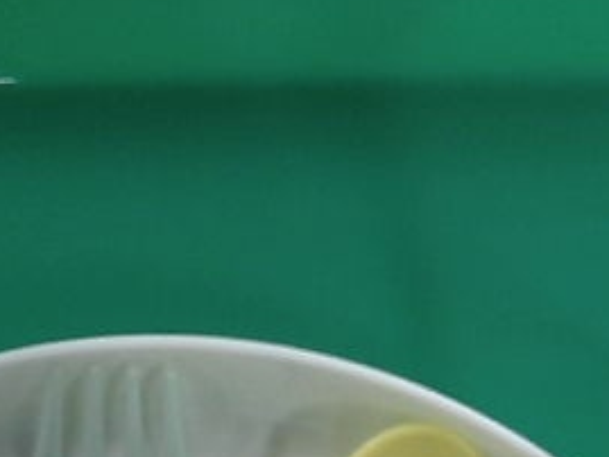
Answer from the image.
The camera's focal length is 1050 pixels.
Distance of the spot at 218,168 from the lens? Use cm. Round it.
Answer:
17
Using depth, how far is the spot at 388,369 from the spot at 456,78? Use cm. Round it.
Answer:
5
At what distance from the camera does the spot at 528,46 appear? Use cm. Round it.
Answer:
16
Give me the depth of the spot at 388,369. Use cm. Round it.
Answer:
16
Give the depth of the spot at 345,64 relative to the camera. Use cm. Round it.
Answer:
16
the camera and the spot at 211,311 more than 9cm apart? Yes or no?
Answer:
Yes.
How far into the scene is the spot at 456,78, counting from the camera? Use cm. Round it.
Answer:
17
